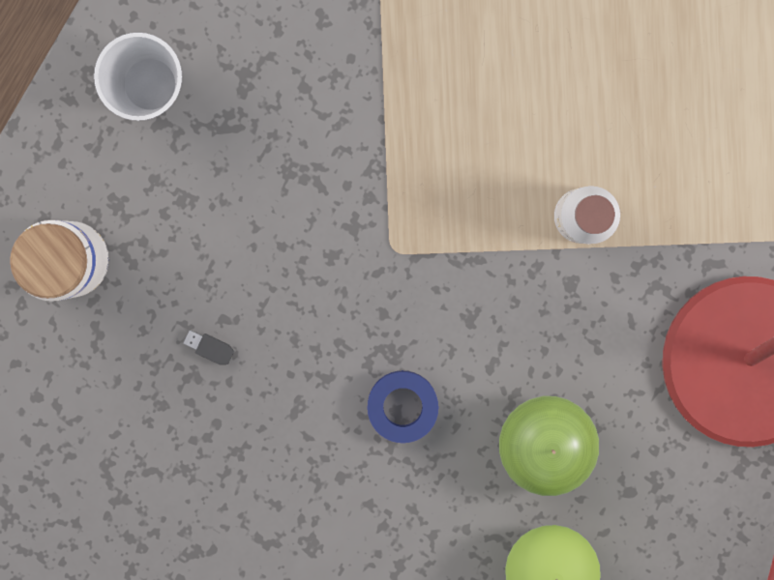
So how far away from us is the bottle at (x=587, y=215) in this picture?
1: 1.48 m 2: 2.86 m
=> 1
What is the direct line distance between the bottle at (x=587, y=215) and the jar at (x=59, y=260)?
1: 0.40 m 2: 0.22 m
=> 1
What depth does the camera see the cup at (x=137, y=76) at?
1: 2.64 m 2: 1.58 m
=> 2
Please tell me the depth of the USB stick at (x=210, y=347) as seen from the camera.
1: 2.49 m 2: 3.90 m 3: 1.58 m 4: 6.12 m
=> 3
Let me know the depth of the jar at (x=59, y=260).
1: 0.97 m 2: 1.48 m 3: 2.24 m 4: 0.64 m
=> 2
